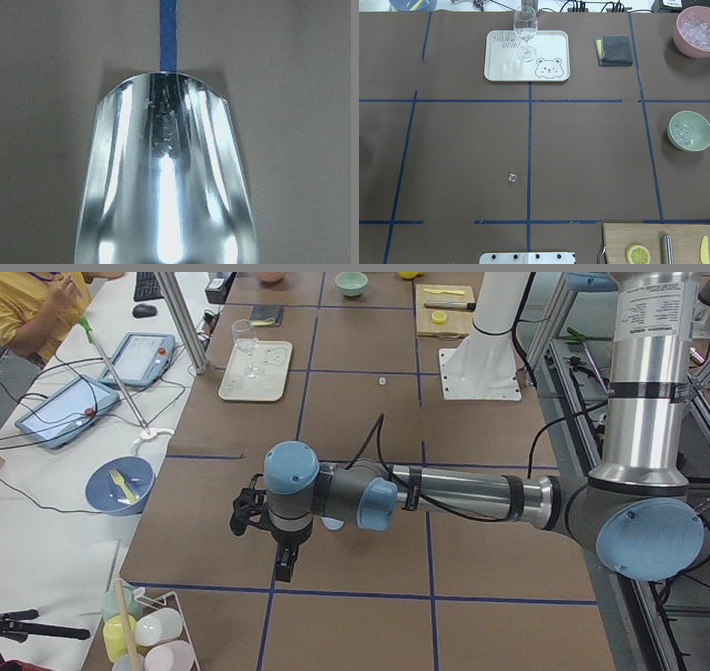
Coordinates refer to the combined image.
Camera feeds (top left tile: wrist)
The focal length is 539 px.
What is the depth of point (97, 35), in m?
0.30
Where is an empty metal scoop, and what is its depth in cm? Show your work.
Location: (166, 223)
Edge pixels: (81, 216), (252, 216)
Size in the image = 252 - 81 = 171 px
Real size: about 9.5 cm
Distance = focal length * real size / size in the image = 539 * 9.5 / 171 = 29.9 cm
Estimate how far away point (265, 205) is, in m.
0.32
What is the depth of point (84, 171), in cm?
31.4
